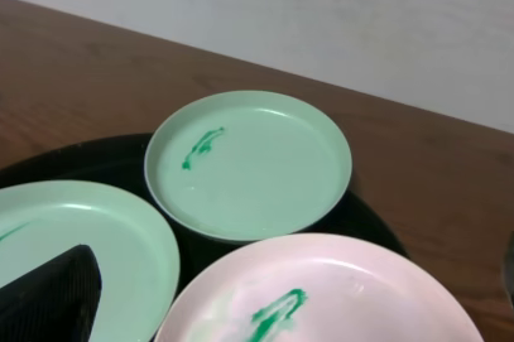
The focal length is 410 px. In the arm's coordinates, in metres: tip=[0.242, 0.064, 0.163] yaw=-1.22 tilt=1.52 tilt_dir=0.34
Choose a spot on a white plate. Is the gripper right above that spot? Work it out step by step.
White plate: at (318, 295)
Spot straight below the gripper: below the image
Offset right in the image ~ 0.040 m
Offset up in the image ~ 0.127 m
Image right, in the arm's axes = (cos(yaw), sin(yaw)) = (cos(-1.22), sin(-1.22)) = (0.344, -0.939)
Image up, in the arm's axes = (-sin(yaw), cos(yaw)) = (0.939, 0.344)
Move = offset right * image right + offset up * image up = 0.040 * (0.344, -0.939) + 0.127 * (0.939, 0.344) = (0.133, 0.006) m
Target = tip + move = (0.242, 0.064) + (0.133, 0.006) = (0.375, 0.070) m
Distance to move = sqrt(0.133**2 + 0.006**2) = 0.133 m
Lined up (within 0.02 m)? 0.133 >= 0.02, so no
